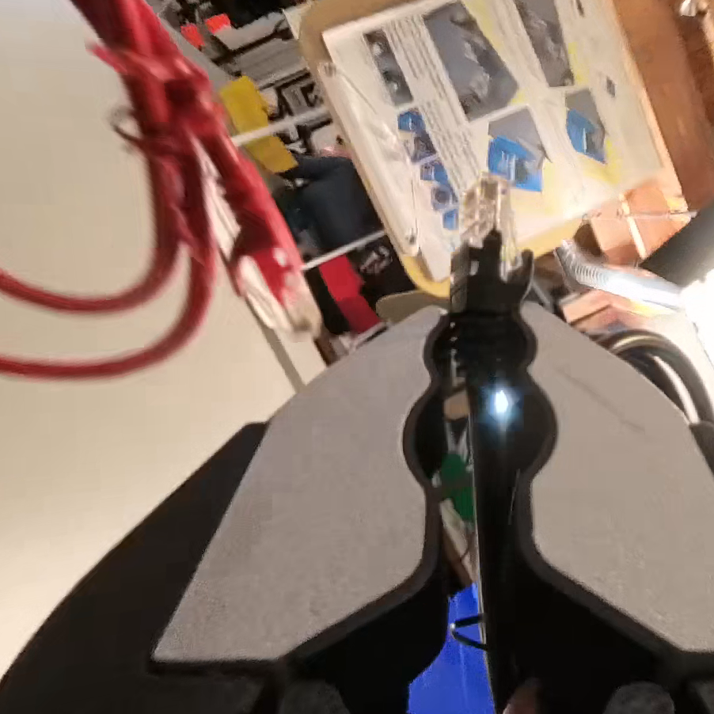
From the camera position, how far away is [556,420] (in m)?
0.090

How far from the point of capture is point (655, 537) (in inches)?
2.77

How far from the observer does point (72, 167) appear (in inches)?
16.09

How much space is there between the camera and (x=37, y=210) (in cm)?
34.8

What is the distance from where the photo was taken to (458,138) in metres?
0.706

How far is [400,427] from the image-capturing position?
0.094 metres

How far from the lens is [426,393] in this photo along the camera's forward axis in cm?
10.1

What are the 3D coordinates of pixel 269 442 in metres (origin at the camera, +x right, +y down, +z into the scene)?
(-0.010, 0.012, 0.096)

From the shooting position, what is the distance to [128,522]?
0.291 m

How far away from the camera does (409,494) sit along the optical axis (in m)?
0.083
